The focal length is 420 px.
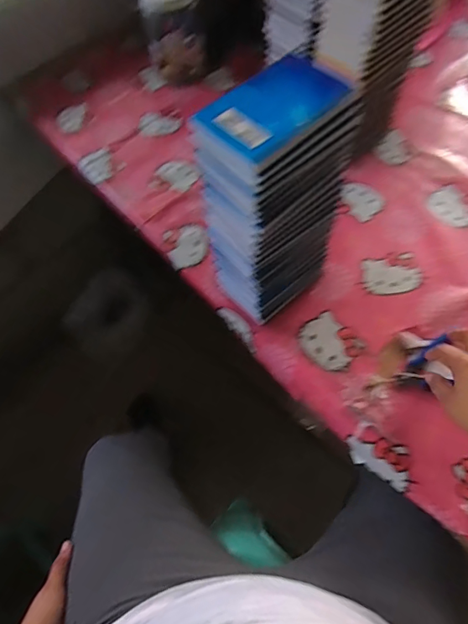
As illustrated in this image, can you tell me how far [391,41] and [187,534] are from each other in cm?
70.1

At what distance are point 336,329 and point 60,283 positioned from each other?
874mm

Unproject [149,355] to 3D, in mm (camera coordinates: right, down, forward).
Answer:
(-275, 141, 1360)

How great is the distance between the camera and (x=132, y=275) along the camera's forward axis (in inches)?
50.45

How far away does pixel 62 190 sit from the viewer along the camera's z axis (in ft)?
3.443

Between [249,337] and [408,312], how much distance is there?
223mm

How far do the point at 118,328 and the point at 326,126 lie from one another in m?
1.055

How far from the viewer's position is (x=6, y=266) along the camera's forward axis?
1036 mm

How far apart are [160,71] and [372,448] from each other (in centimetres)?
76.7

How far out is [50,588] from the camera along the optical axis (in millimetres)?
491

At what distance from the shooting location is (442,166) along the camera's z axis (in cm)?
70.4

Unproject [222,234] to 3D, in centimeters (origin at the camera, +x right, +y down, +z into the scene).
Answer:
(-1.4, -8.9, 48.4)

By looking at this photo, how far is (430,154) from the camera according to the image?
716 millimetres

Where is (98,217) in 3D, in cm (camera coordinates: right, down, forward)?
(-37.5, -26.2, 115.9)

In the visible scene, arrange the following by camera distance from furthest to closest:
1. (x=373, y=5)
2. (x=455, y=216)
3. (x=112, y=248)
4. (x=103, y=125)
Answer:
(x=112, y=248)
(x=103, y=125)
(x=455, y=216)
(x=373, y=5)

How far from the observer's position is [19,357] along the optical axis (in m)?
1.179

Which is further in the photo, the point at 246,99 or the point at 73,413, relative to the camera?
the point at 73,413

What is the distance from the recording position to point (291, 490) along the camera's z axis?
3.821ft

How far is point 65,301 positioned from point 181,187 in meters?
0.658

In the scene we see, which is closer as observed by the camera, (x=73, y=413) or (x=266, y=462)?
(x=266, y=462)

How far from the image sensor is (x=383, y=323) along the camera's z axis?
57.7 centimetres

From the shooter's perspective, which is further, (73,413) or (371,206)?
(73,413)

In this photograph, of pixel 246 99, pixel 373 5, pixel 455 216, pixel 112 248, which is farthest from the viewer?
pixel 112 248
